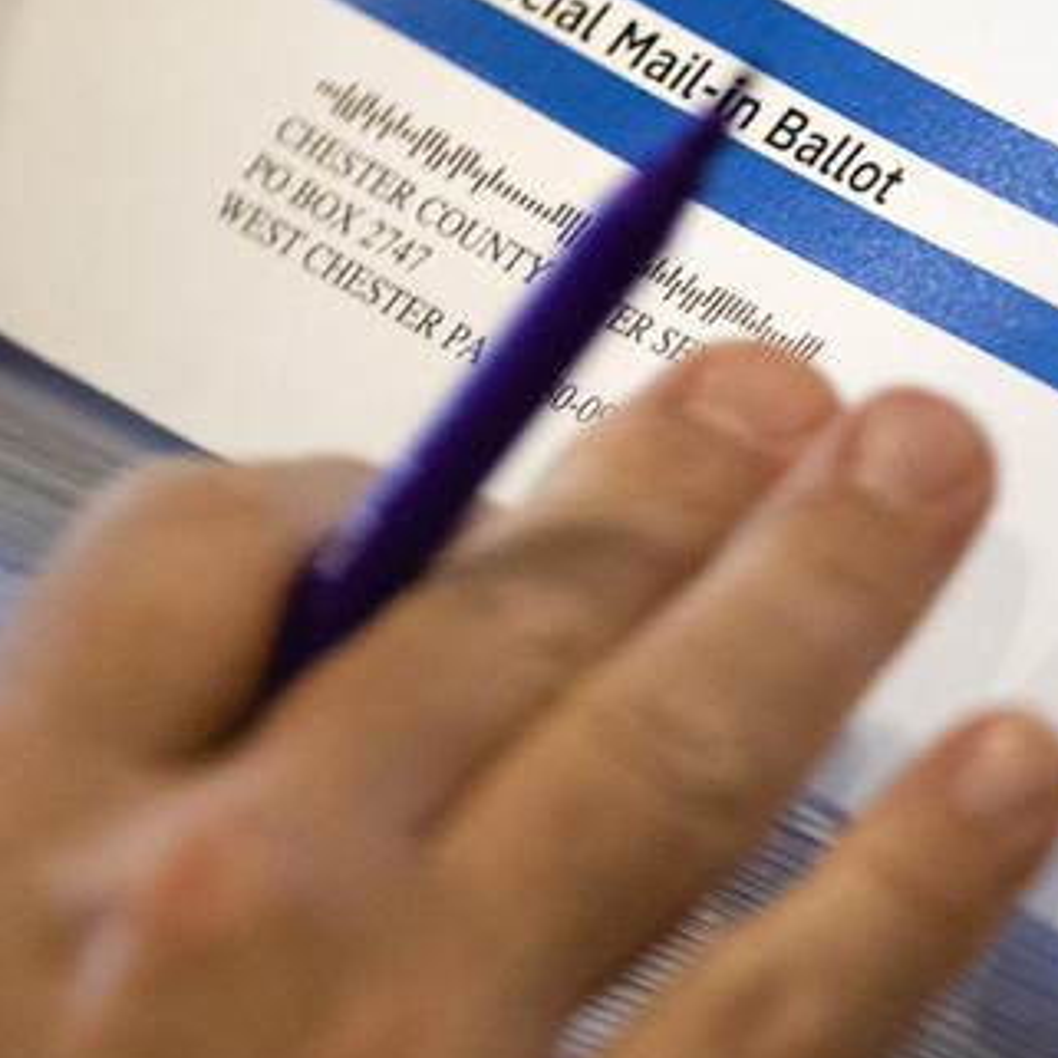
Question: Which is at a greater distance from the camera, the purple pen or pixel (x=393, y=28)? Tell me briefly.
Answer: Of the purple pen and pixel (x=393, y=28), the one sitting further away is pixel (x=393, y=28).

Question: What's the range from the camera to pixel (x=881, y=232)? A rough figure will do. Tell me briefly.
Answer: Pixel (x=881, y=232) lies at roughly 477 millimeters from the camera.

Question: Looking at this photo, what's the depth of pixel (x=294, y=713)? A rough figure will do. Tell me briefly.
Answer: The range from the camera to pixel (x=294, y=713) is 415 millimeters.

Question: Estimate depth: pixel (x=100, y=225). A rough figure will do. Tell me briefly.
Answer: From the viewpoint of this photo, pixel (x=100, y=225) is 508 millimeters away.

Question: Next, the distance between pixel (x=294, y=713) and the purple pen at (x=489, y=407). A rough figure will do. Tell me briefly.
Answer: Between pixel (x=294, y=713) and the purple pen at (x=489, y=407), the distance is 35 millimeters.

